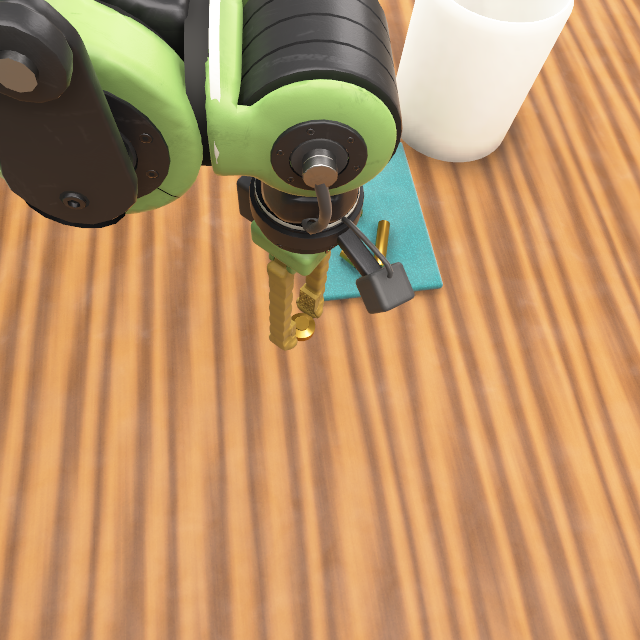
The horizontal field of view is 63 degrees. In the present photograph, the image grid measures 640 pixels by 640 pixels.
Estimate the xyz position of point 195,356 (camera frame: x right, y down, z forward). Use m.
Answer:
(-0.143, 0.042, 0.600)

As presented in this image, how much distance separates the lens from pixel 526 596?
0.520m

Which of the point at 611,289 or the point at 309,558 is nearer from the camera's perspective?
the point at 309,558

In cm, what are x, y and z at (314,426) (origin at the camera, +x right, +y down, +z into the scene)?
(-0.6, 11.8, 57.6)

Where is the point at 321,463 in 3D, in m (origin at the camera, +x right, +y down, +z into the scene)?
(0.002, 0.154, 0.560)

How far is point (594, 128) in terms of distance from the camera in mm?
802

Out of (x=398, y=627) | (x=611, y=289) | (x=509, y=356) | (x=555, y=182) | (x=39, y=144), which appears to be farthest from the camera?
(x=555, y=182)

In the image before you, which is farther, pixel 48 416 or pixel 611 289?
pixel 611 289

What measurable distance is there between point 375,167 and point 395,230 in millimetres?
449

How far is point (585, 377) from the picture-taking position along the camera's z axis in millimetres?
625

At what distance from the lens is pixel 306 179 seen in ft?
0.745

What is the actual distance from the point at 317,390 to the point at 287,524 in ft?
0.478

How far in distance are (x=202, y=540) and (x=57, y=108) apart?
45.6cm

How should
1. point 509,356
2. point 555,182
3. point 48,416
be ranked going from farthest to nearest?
1. point 555,182
2. point 509,356
3. point 48,416

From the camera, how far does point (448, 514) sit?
1.796 ft

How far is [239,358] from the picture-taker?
1.977 feet

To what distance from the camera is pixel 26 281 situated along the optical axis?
0.623 meters

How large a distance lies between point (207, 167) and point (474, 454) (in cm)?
50.3

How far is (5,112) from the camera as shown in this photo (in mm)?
168

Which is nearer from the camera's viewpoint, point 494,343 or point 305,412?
point 305,412

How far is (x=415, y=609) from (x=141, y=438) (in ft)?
1.074

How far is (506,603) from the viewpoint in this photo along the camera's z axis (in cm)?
51.6

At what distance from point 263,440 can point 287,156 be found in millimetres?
397
